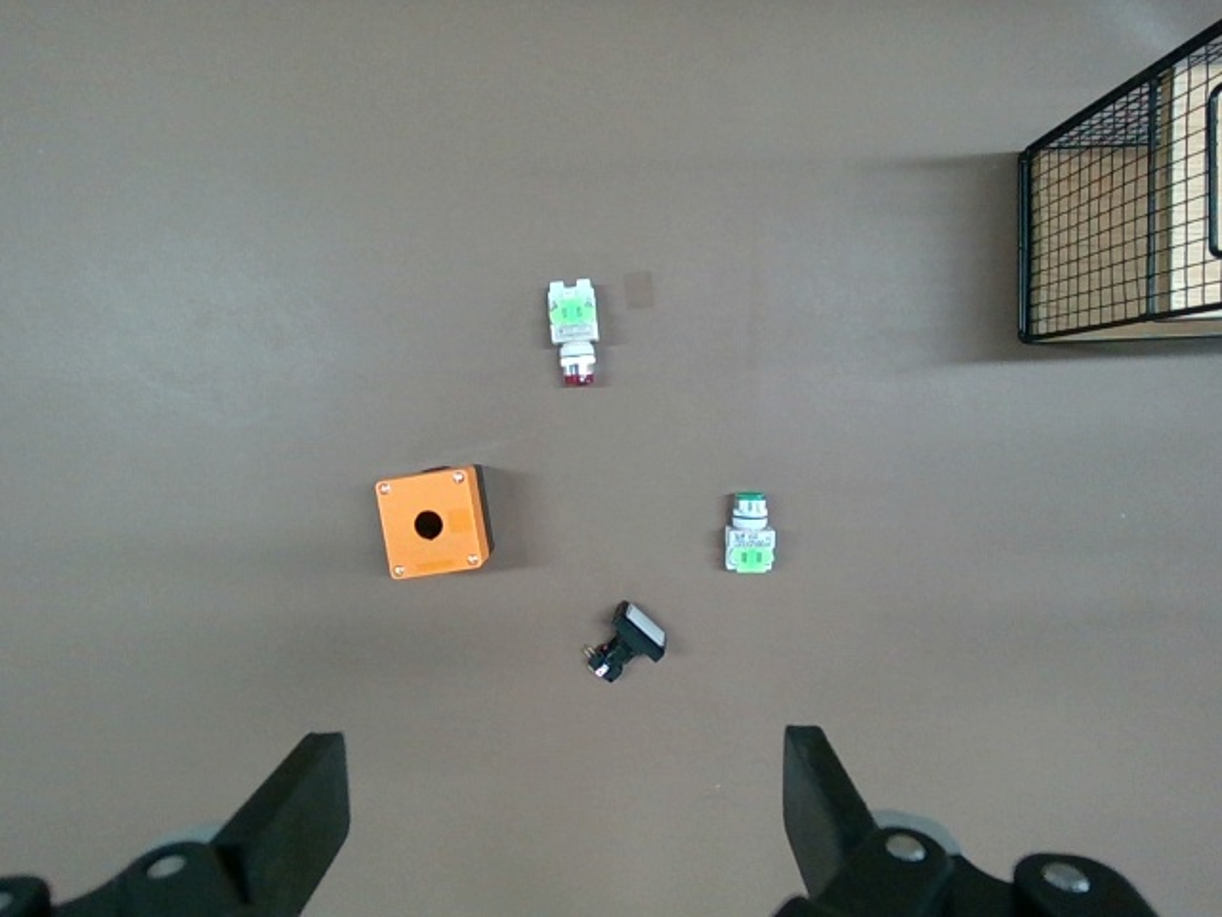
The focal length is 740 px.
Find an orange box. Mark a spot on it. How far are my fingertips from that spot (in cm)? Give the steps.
Where the fingertips would meet: at (570, 746), depth ~ 16.4 cm
Orange box: at (434, 511), depth ~ 56.3 cm
Ahead = object depth - fingertip depth = 56.3 - 16.4 = 39.9 cm
Right of the fingertips ~ -12.8 cm
Down from the fingertips ~ -2.9 cm
Total distance = sqrt(ahead**2 + right**2 + down**2) = sqrt(39.9**2 + (-12.8)**2 + (-2.9)**2) = 42.0 cm
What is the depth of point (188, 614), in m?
0.631
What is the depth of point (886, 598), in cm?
63.3
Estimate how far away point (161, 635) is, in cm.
63.3
